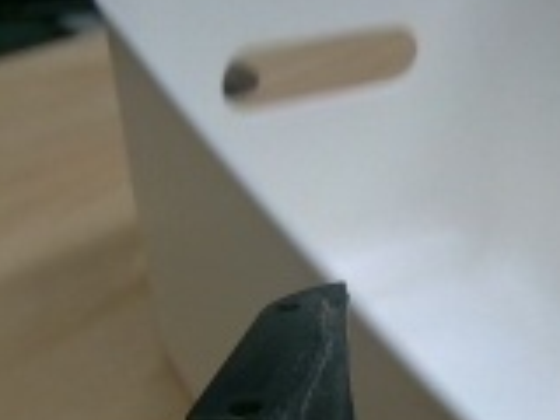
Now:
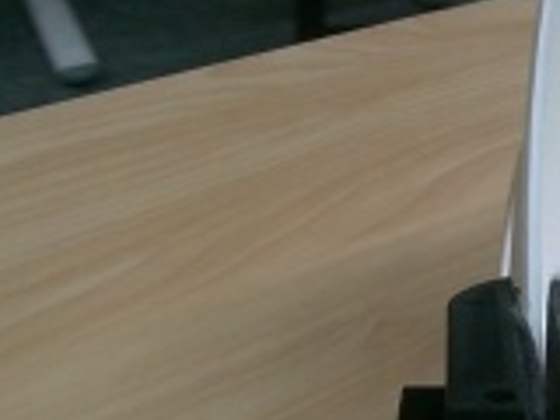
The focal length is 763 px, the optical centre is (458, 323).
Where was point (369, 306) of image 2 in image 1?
out of view
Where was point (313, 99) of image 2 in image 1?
out of view
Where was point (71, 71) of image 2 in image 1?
out of view
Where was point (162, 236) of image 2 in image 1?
out of view
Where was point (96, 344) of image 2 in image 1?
out of view
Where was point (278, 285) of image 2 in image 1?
out of view
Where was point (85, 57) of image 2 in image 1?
out of view
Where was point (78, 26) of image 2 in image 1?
out of view
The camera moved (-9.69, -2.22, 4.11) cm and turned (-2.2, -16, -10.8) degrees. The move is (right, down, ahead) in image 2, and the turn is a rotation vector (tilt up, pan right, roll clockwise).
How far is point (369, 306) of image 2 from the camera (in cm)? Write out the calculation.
Same point in image 1: out of view, so can't triangulate
Depth by eye ≈ 28.6 cm
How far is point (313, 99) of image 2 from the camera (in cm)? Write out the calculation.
Same point in image 1: out of view, so can't triangulate
Depth by eye ≈ 36.9 cm
